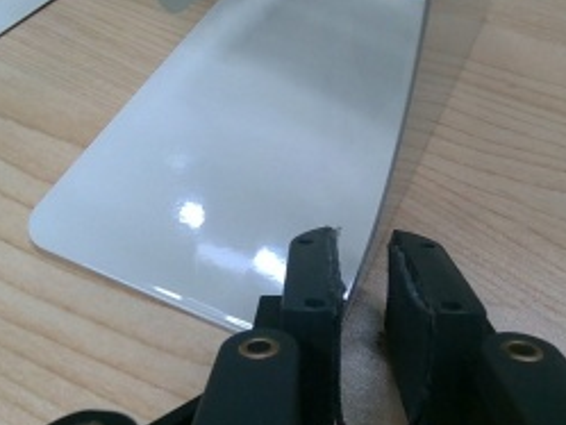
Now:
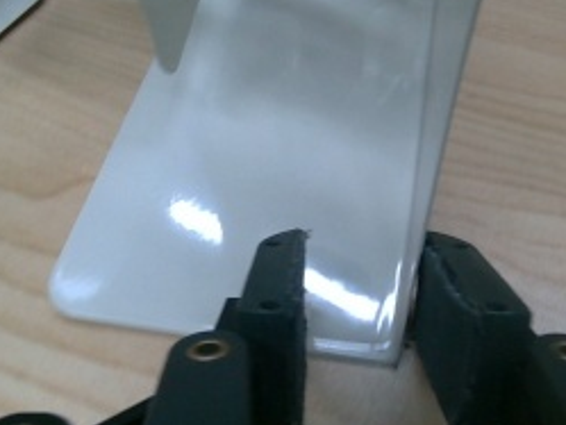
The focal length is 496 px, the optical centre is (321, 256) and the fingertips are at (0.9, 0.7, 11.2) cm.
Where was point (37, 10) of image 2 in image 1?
out of view
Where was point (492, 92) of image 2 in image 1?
[529, 82]
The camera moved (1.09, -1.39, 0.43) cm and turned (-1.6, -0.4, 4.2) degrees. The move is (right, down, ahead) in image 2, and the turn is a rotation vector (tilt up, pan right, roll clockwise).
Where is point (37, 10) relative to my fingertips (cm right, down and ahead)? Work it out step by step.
In image 1: out of view, so can't triangulate
Estimated depth ≈ 17.9 cm
Right of the camera ≈ -10.4 cm
Down from the camera ≈ -9.0 cm
Offset = (right, down, depth) - fingertips = (-10.4, -9.0, 17.9) - (0.9, 0.7, 11.2) = (-11.3, -9.7, 6.7) cm
Between the fingers? no
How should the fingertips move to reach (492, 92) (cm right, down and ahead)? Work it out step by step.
In image 1: (529, 82)
Lens distortion: small
Corrected for the turn = (529, 82) rotated by (1.6, 0.4, -4.2) degrees = (521, 51)
Shift in y = 51 - 92 = -41 px
Pixels from centre = 51 - 256 = -205 px
Depth = (focal length × move down - pixels from centre × move ahead) / shift = (496 × (-1.39) - (-205) × 0.43) / (-41) = (-689.44 - (-88.15)) / (-41) = -601.29 / (-41) = 14.7 cm
Right of the camera = (x - centre x) × depth / focal length = (492 - 321) × 14.7 / 496 = 5.1 cm
Down from the camera = (y - centre y) × depth / focal length = (92 - 256) × 14.7 / 496 = -4.9 cm
Offset = (right, down, depth) - fingertips = (5.1, -4.9, 14.7) - (0.9, 0.7, 11.2) = (4.2, -5.6, 3.5) cm
Between the fingers? no
